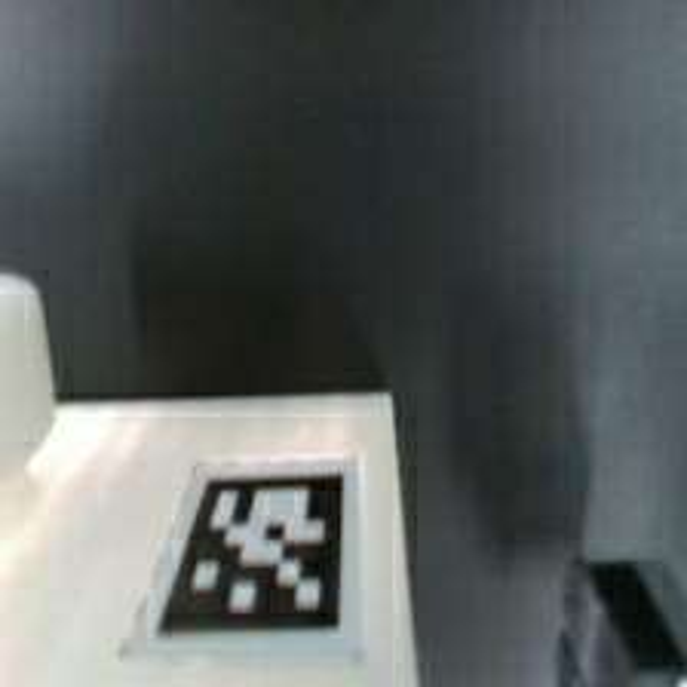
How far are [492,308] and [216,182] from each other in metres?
0.047

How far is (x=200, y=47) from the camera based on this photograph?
0.075 m

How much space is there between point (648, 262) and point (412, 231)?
1.53 inches

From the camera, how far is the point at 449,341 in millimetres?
83

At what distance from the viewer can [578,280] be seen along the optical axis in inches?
3.17

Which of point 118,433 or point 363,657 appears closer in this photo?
point 363,657

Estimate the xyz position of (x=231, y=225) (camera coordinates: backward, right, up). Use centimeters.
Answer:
(-8.0, -1.9, 1.0)

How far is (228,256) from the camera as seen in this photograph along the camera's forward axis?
8.1 centimetres

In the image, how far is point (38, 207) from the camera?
0.080m

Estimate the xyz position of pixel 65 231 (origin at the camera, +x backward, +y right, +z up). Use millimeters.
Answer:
(-81, -47, 10)

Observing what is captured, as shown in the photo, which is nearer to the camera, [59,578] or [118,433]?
[59,578]

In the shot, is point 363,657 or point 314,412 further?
point 314,412

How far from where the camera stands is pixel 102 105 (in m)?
0.077

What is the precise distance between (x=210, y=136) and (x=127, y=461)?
1.21 inches

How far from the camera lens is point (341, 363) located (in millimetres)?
84

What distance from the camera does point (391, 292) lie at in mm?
81

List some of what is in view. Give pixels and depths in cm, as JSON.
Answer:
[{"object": "tray", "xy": [277, 538], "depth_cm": 5.9}]

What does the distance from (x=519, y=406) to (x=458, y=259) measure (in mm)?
19
